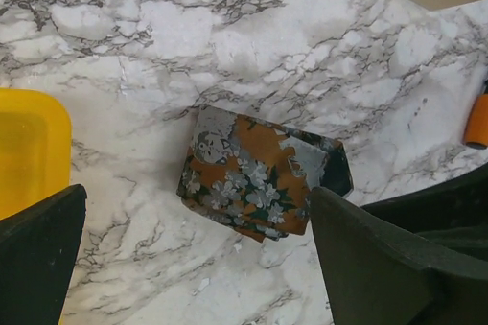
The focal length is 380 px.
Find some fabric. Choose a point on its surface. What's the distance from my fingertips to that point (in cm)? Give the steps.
Where the fingertips would meet: pixel (197, 195), depth ≈ 14.9 cm
Fabric: pixel (252, 171), depth ≈ 24.7 cm
Ahead = object depth - fingertip depth = 24.7 - 14.9 = 9.8 cm
Right of the fingertips ≈ 3.2 cm
Down from the fingertips ≈ -0.3 cm
Total distance = sqrt(ahead^2 + right^2 + down^2) = sqrt(9.8^2 + 3.2^2 + (-0.3)^2) = 10.3 cm
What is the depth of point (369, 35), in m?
0.365
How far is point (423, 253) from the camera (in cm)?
8.1
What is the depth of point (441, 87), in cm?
42.2
